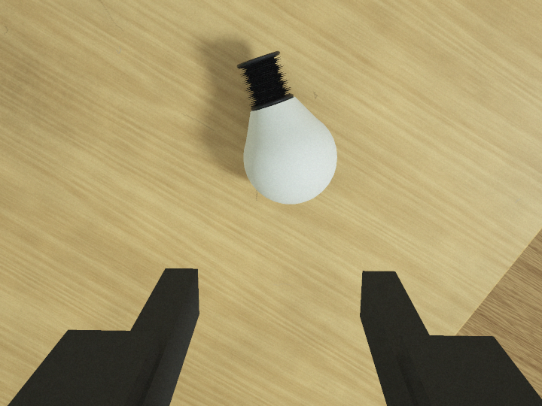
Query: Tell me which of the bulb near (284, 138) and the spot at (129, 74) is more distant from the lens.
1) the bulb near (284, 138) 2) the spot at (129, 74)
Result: 2)
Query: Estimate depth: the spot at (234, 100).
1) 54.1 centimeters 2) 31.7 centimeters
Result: 2)
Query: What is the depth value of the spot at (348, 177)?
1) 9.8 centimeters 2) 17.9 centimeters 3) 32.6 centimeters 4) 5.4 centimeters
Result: 3)
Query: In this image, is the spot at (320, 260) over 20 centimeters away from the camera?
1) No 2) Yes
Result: 2)
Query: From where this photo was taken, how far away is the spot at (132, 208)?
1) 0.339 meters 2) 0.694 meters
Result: 1)
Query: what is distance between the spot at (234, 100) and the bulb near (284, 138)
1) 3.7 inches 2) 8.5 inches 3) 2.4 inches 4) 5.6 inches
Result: 3)
